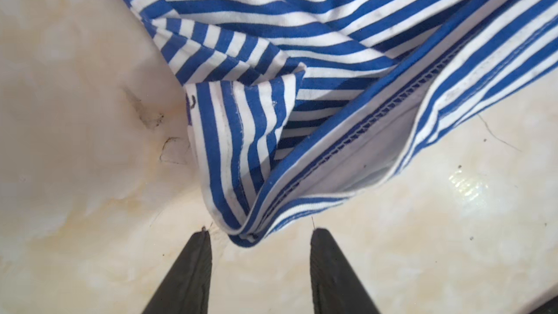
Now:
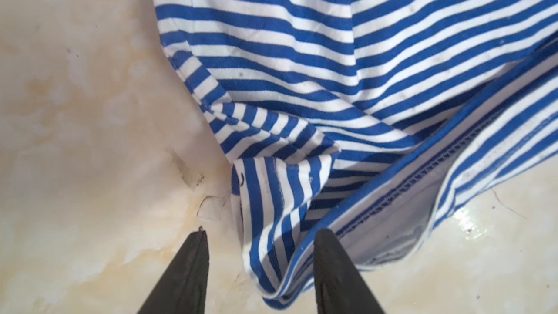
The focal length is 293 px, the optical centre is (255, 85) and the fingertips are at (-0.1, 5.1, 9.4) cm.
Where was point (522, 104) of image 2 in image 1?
[512, 13]
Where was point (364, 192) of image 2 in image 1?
[338, 120]
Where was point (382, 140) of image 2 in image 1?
[355, 61]
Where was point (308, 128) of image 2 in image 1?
[270, 49]
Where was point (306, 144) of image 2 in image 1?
[269, 67]
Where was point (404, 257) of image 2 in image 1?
[382, 180]
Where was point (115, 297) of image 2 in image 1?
[80, 251]
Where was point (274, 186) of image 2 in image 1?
[231, 108]
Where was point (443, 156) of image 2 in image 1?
[425, 76]
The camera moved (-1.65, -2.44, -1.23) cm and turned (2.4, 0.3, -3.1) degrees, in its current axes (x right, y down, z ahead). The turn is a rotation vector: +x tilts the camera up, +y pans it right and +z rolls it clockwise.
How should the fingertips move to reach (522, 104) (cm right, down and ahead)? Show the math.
In image 1: (512, 13)
Lens distortion: small
Without the rotation = (512, 13) rotated by (-2.4, -0.3, 3.1) degrees = (510, 40)
Parallax in y = 40 - 104 = -64 px
Pixels from centre = 40 - 85 = -45 px
Depth = (focal length × move down - pixels from centre × move ahead) / parallax = (293 × (-2.44) - (-45) × (-1.23)) / (-64) = (-714.92 - 55.35) / (-64) = -770.27 / (-64) = 12.0 cm
Right of the camera = (x - centre x) × depth / focal length = (522 - 255) × 12.0 / 293 = 10.9 cm
Down from the camera = (y - centre y) × depth / focal length = (104 - 85) × 12.0 / 293 = 0.8 cm
From the fingertips = (right, down, depth) - fingertips = (10.9, 0.8, 12.0) - (-0.1, 5.1, 9.4) = (11.0, -4.3, 2.6) cm
Between the fingers? no
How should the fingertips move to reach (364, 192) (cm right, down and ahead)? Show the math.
In image 1: (338, 120)
Lens distortion: small, but non-square pixels can throw off triangulation
Depth by eye ≈ 12.5 cm
Right of the camera ≈ 4.7 cm
Down from the camera ≈ 4.3 cm
From the fingertips = (right, down, depth) - fingertips = (4.7, 4.3, 12.5) - (-0.1, 5.1, 9.4) = (4.8, -0.8, 3.1) cm
Between the fingers? no
